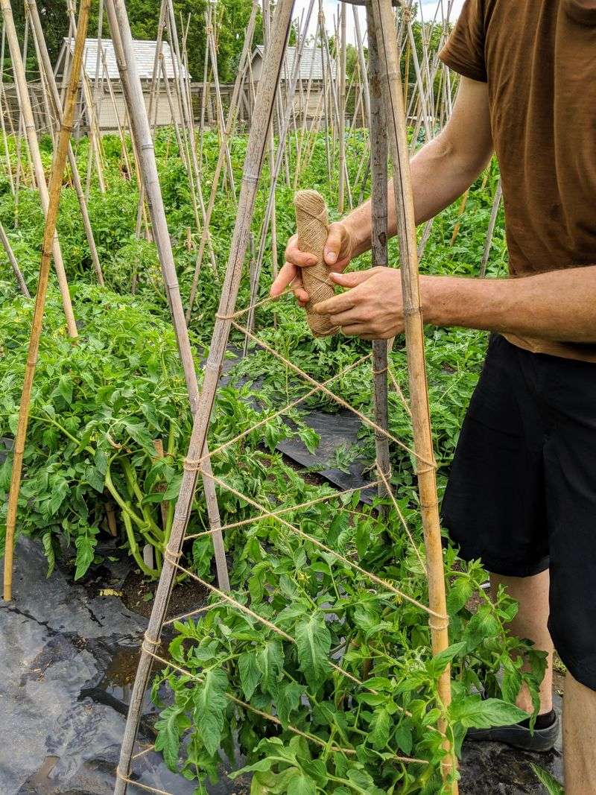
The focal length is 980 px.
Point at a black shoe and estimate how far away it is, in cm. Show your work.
Position in the image: (522, 735)
Edge pixels: (465, 737), (558, 733)
Size in the image = √((558 − 465)² + (737 − 733)²) = 93 px
Actual size ≈ 18.0 cm
Distance = focal length × actual size / size in the image = 980 × 18.0 / 93 = 189.7 cm
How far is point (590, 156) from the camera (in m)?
1.493
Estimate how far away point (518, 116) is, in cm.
160.4
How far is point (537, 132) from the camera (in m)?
1.571
